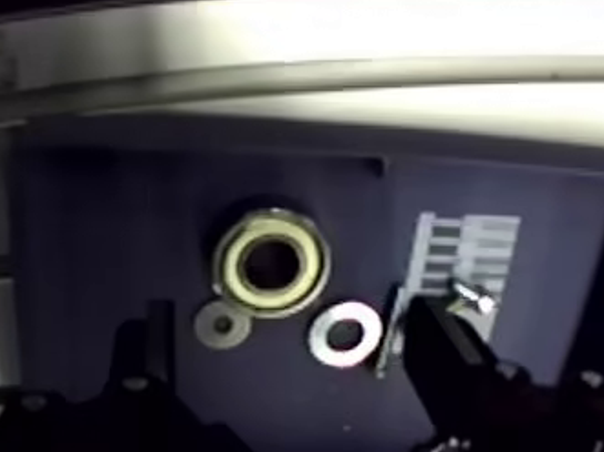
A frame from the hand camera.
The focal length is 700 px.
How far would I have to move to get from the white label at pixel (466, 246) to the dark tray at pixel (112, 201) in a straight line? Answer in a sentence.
The straight-line distance between the white label at pixel (466, 246) and the dark tray at pixel (112, 201) is 11.0 cm.

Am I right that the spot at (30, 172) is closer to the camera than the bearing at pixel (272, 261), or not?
Yep

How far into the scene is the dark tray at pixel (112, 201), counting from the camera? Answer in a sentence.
The dark tray at pixel (112, 201) has a depth from the camera of 19.5 cm.

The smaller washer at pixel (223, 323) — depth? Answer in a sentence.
The distance between the lens and the smaller washer at pixel (223, 323) is 21.5 cm.

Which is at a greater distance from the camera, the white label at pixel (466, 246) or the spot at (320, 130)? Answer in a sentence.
Checking the white label at pixel (466, 246) against the spot at (320, 130), the farther from the camera turns out to be the white label at pixel (466, 246).

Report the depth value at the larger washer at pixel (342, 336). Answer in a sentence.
In this image, the depth of the larger washer at pixel (342, 336) is roughly 22.4 cm.

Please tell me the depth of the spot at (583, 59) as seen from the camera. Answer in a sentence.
Seen from the camera, the spot at (583, 59) lies at a depth of 21.5 cm.

